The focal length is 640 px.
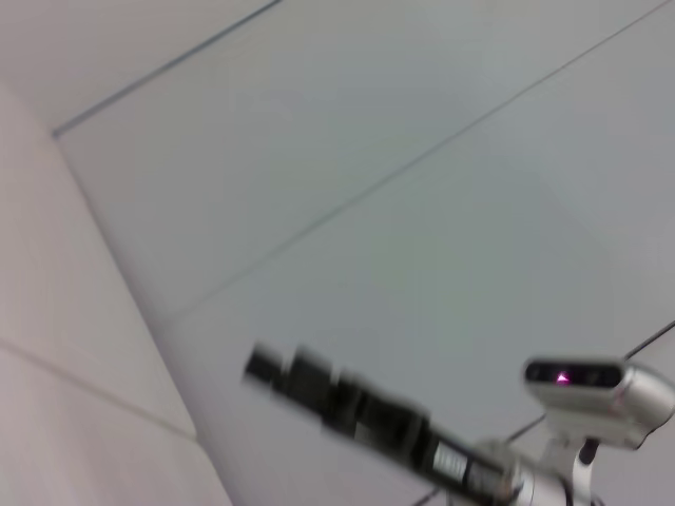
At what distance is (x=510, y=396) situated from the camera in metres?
0.78

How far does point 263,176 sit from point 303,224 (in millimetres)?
107

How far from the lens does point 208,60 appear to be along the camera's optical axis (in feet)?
3.53

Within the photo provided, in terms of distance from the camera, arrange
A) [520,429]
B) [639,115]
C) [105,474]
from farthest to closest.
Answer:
[639,115]
[520,429]
[105,474]

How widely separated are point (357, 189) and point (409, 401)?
318 mm

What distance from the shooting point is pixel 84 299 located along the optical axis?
28.12 inches

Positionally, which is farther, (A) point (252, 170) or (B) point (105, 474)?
(A) point (252, 170)

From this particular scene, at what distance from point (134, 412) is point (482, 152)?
1.927 feet

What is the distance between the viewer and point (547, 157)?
90.5 centimetres

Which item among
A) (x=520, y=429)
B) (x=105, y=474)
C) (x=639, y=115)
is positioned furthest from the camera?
(x=639, y=115)

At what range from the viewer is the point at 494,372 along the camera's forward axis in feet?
2.62

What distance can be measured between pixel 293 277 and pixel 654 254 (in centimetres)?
47.1

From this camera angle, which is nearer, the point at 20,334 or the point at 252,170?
the point at 20,334

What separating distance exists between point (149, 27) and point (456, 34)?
479 millimetres

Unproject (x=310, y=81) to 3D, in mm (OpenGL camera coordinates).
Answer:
(-32, 281, -1029)

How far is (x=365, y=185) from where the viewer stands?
3.086 ft

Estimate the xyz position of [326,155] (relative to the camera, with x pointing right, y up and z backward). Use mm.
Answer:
(-6, 154, -972)

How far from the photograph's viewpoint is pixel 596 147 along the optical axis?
89.8 cm

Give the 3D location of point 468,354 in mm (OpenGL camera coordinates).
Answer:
(175, -123, -814)

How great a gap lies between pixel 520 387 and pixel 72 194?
0.69 meters

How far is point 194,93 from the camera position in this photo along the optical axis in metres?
1.06

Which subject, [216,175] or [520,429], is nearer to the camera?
[520,429]

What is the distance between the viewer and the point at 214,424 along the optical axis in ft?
2.76
